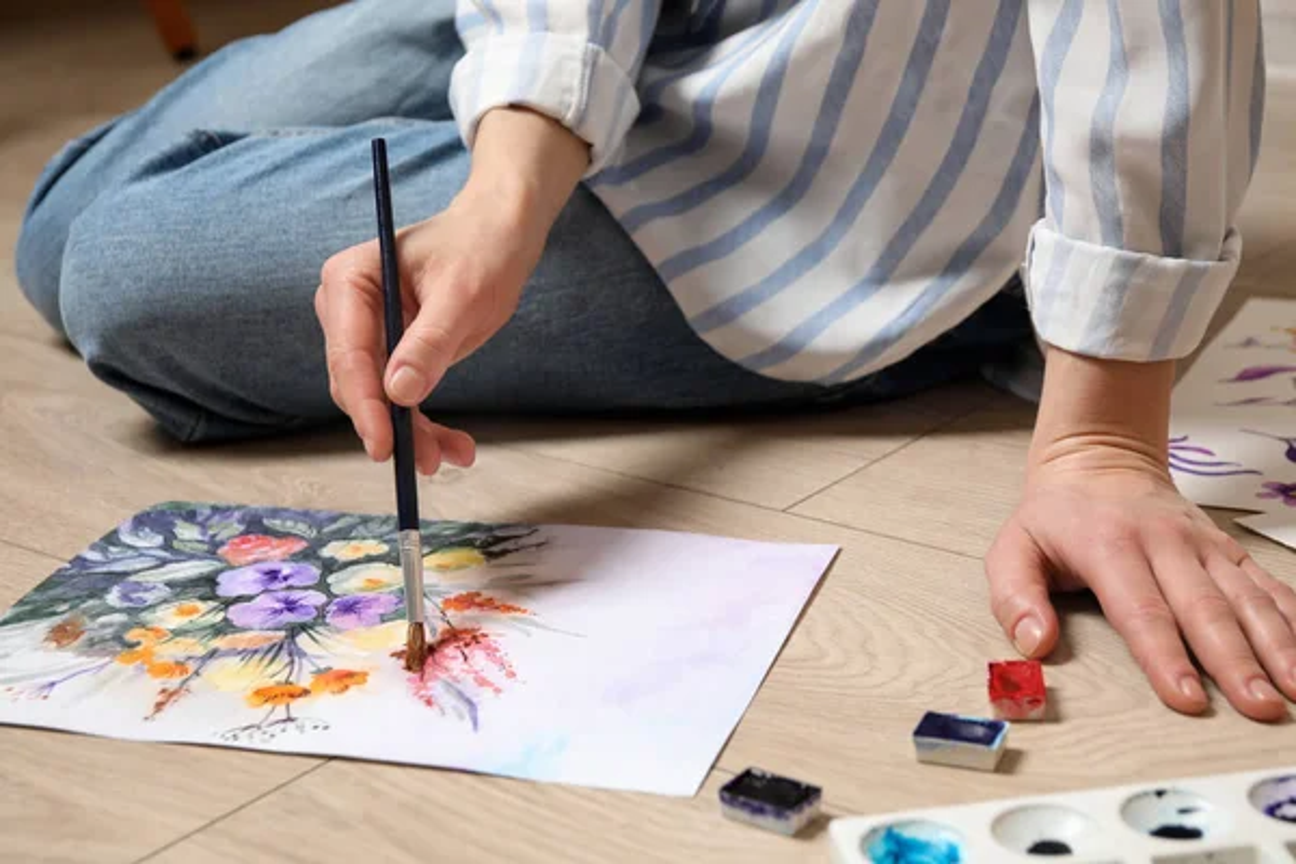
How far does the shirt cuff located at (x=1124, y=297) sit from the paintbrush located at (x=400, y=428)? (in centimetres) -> 31.4 centimetres
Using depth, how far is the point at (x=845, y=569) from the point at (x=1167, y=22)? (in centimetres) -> 27.4 centimetres
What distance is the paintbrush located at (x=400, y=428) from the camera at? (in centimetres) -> 106.5 centimetres
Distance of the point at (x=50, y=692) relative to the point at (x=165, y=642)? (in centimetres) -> 5.7 centimetres
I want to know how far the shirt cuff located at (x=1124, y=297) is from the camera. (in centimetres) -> 107.2 centimetres
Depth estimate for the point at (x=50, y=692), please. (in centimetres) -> 103.2 centimetres
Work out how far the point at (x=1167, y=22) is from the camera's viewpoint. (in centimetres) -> 105.2 centimetres
